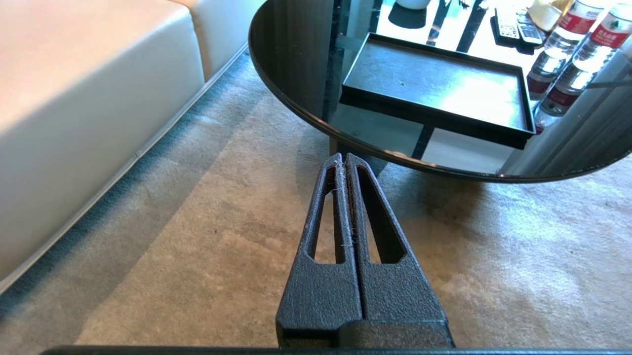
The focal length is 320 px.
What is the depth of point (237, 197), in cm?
99.2
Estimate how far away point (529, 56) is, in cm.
78.0
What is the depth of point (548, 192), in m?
1.08
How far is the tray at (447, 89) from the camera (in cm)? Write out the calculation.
True size ≈ 36.3 cm
Edge pixels: (352, 65), (530, 110)
Apparent size = sqrt((530 - 352)^2 + (110 - 65)^2) = 184 px
Distance = focal length * true size / apparent size = 320 * 36.3 / 184 = 63.1 cm
